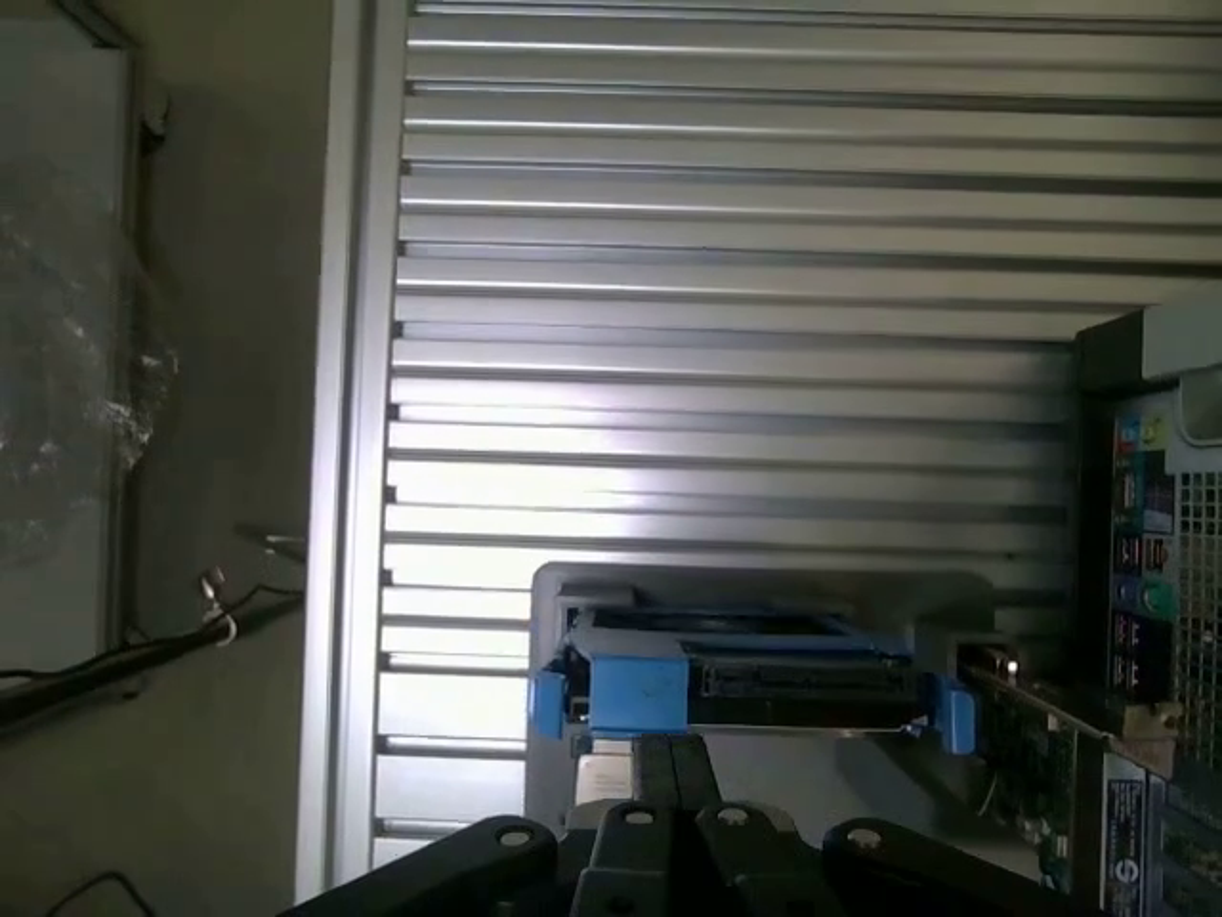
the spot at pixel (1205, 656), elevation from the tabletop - 0.069 m
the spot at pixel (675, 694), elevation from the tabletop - 0.161 m
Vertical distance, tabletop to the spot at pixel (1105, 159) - 0.000 m
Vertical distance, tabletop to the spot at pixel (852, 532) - 0.000 m
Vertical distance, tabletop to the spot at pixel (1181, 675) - 0.058 m
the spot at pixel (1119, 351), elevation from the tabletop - 0.040 m
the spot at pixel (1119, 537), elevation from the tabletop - 0.025 m
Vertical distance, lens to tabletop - 0.358 m
